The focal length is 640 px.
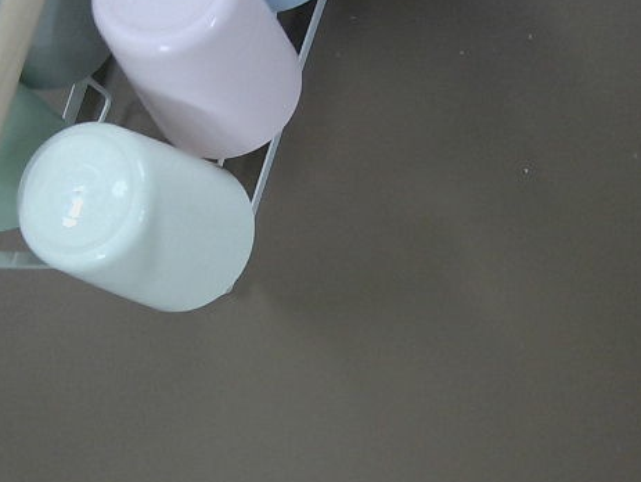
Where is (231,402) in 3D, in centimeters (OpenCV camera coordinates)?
(-5.3, 9.6, 38.3)

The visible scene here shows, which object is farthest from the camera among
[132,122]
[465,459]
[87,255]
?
[132,122]

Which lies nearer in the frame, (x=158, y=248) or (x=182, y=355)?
(x=158, y=248)

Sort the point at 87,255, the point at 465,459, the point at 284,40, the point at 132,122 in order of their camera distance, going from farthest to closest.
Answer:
the point at 132,122 → the point at 465,459 → the point at 284,40 → the point at 87,255

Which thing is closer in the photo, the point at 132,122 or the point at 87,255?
the point at 87,255

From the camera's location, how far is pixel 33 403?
0.397 metres

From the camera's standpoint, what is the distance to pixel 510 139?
0.367 metres

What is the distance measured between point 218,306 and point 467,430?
160 mm

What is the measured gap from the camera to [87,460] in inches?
15.44

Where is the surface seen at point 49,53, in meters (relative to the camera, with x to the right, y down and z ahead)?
(-0.122, -0.084, 0.285)

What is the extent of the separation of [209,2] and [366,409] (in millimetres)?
243

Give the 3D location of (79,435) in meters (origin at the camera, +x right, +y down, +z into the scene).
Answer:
(-0.148, 0.119, 0.393)

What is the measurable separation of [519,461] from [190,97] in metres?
0.266

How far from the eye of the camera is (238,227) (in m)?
0.281

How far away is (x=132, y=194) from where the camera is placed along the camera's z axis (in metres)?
0.224

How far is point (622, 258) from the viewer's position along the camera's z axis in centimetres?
35.9

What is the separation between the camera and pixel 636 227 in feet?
1.176

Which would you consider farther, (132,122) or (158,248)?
(132,122)

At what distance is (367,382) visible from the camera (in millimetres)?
374

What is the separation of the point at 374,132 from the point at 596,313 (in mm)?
160

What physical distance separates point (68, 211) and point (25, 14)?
7.1 cm

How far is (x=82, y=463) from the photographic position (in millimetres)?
393

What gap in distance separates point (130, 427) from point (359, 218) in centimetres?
18.7
